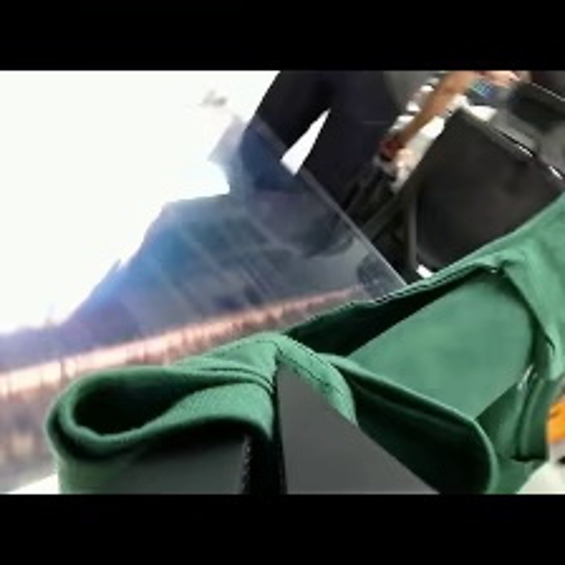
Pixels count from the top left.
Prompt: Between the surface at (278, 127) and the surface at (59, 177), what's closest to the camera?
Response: the surface at (59, 177)

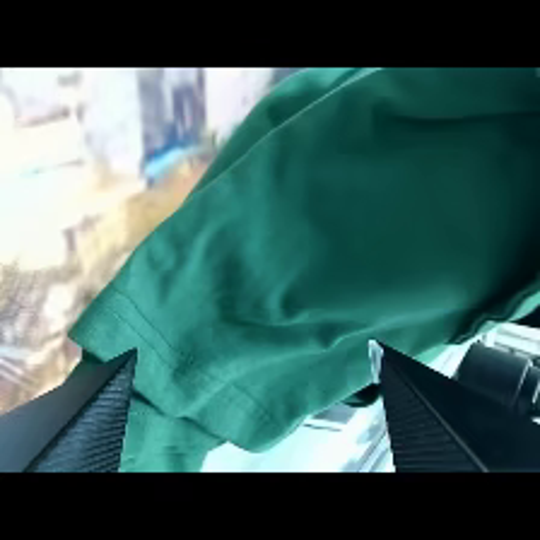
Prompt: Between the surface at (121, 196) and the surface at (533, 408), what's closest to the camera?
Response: the surface at (121, 196)

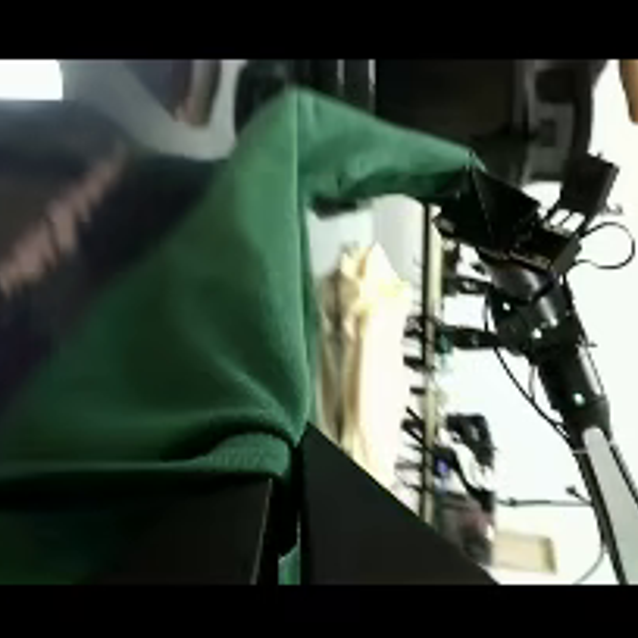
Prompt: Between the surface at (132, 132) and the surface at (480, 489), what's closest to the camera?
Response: the surface at (132, 132)

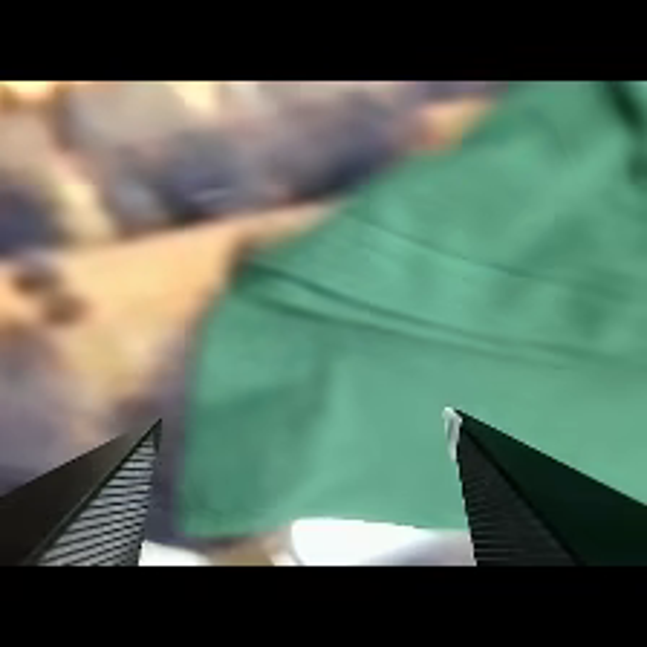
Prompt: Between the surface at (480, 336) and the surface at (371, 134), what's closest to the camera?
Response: the surface at (371, 134)

